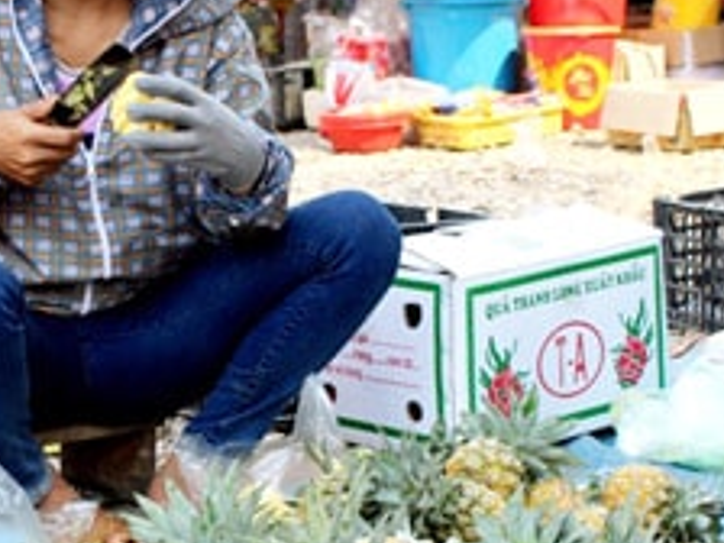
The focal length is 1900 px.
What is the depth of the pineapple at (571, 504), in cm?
276.6
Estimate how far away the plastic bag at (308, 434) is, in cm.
355.1
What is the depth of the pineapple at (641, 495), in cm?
280.1
